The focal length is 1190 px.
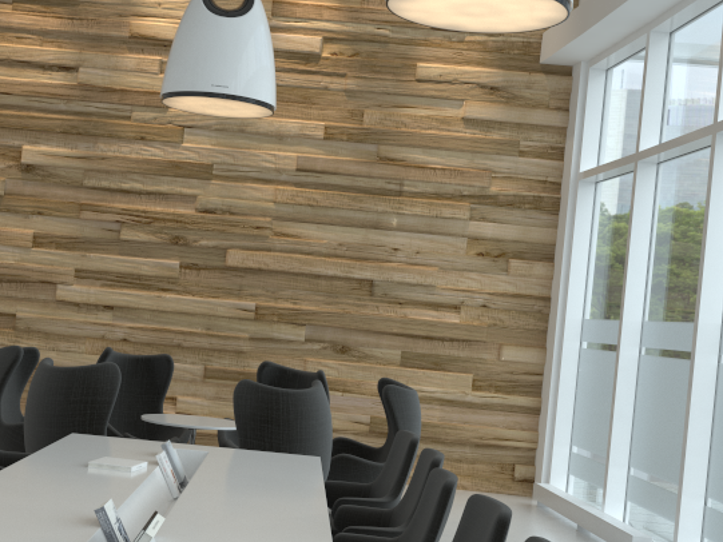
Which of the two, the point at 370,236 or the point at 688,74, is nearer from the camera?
the point at 688,74

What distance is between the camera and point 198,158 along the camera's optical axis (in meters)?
11.8

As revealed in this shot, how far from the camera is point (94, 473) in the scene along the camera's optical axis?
18.1 feet

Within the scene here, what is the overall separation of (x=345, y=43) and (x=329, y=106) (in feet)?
2.12

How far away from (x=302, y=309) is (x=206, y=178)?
5.33 feet

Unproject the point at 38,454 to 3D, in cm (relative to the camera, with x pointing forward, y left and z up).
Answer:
(595, 165, -94)

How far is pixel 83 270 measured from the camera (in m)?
11.8

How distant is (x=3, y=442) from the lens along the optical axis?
27.8 feet

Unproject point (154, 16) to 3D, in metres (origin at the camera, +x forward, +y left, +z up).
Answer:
(11.91, 2.08, 2.55)

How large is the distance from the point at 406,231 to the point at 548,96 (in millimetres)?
1926

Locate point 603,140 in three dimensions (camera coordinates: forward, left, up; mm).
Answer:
(11520, -2300, 1238)

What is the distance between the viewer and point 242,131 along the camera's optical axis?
11.9 meters

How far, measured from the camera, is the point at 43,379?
7582mm

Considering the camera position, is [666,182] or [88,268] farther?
[88,268]

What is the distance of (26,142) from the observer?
1184cm

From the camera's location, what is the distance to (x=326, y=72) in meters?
11.9

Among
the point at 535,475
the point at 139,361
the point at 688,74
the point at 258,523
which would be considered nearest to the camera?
the point at 258,523

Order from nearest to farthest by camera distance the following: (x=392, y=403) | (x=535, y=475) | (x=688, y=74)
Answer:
(x=392, y=403) → (x=688, y=74) → (x=535, y=475)

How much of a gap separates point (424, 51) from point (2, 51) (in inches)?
167

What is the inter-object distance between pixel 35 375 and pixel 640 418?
4938 millimetres

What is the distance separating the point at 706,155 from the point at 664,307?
4.16ft

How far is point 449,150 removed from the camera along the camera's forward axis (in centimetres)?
1188

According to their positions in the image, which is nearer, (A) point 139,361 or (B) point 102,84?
(A) point 139,361
